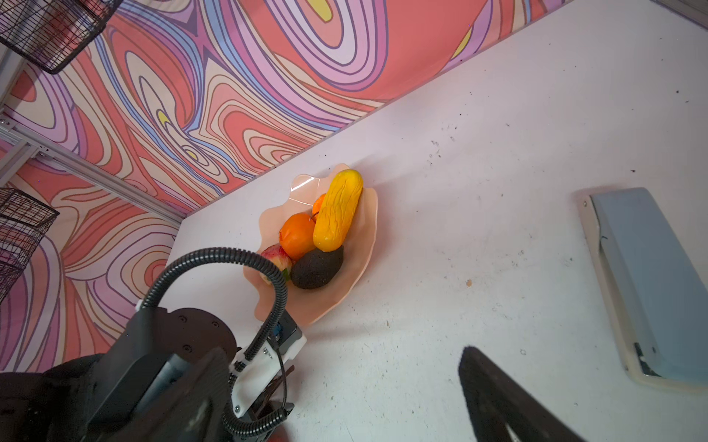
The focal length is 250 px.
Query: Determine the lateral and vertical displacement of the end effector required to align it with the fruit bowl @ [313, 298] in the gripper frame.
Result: left 3.7 cm and down 17.9 cm
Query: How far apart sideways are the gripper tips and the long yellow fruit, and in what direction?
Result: right 0.4 cm
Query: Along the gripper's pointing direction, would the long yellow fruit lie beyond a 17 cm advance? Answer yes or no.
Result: yes
